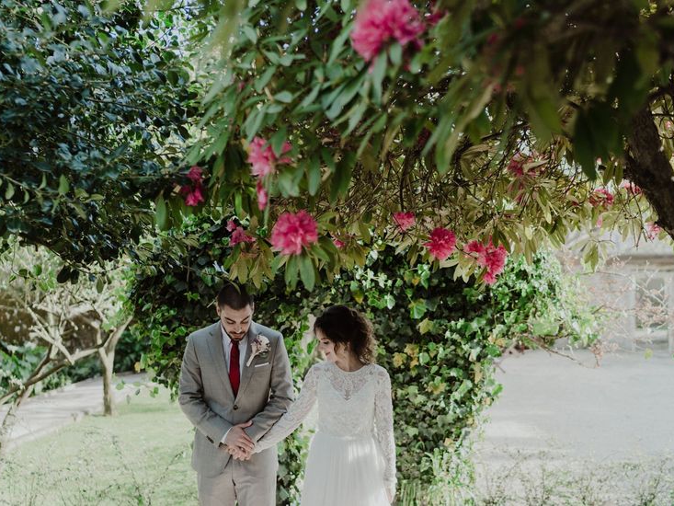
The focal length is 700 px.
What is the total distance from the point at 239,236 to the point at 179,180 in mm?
343

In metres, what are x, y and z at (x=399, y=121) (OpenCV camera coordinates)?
(0.12, -0.24, 1.31)

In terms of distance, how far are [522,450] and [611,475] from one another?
202 centimetres

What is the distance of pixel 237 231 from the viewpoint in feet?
7.43

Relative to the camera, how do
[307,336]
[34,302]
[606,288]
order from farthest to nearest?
[606,288] > [34,302] > [307,336]

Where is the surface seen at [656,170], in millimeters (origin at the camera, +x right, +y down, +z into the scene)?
(971, -250, 2183)

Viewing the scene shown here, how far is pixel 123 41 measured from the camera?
2866 millimetres

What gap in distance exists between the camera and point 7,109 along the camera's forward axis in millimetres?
2164

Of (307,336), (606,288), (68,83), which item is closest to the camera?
(68,83)

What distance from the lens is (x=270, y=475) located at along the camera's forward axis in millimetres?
3271

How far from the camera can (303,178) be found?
5.66ft

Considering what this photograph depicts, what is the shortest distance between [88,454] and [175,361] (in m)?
0.95

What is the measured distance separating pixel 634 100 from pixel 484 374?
3.22 m

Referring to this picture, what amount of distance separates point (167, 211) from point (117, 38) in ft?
3.42

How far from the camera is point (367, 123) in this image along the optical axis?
1379 mm

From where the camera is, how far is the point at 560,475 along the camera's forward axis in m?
5.41

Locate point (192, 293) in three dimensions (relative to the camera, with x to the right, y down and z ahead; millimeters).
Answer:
(-766, 217, 3702)

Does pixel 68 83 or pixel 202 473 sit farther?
pixel 202 473

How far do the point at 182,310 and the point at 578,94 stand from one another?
94.0 inches

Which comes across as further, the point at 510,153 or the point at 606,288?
the point at 606,288

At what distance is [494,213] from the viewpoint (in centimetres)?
271

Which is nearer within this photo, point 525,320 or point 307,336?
point 525,320

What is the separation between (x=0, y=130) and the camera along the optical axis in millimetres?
2226
